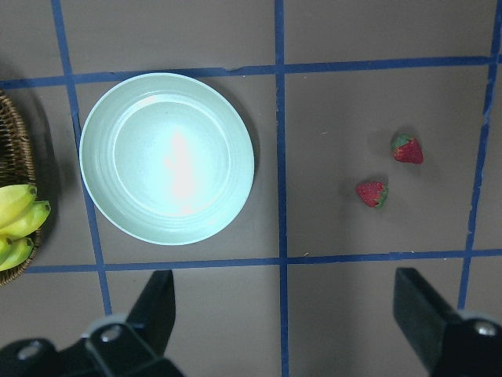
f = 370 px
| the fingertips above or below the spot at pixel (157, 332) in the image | above |
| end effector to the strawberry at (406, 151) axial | 0.263m |
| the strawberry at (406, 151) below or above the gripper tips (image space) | above |
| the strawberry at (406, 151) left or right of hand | right |
